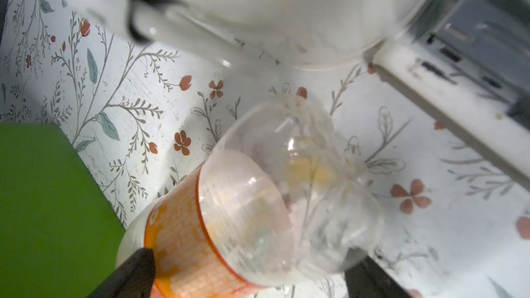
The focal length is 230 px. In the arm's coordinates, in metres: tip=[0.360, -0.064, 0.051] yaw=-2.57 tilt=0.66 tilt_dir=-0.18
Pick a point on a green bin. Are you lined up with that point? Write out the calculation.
Green bin: at (3, 214)
Spot straight below the gripper: (284, 222)
Offset right in the picture: about -0.184 m
Offset up in the picture: about -0.007 m (as if seen from straight overhead; perspective puts the point's pixel above the landing spot)
Picture right, in the arm's axes = (cos(yaw), sin(yaw)) = (cos(-2.57), sin(-2.57)) = (-0.841, -0.541)
Picture up, in the arm's axes = (-sin(yaw), cos(yaw)) = (0.541, -0.841)
Move = offset right * picture right + offset up * picture up = -0.184 * (-0.841, -0.541) + (-0.007) * (0.541, -0.841) = (0.151, 0.105) m
Target = tip + move = (0.360, -0.064) + (0.151, 0.105) = (0.511, 0.041) m
Distance to move = sqrt(0.151^2 + 0.105^2) = 0.184 m
Lined up (within 0.02 m)? 0.184 >= 0.02, so no
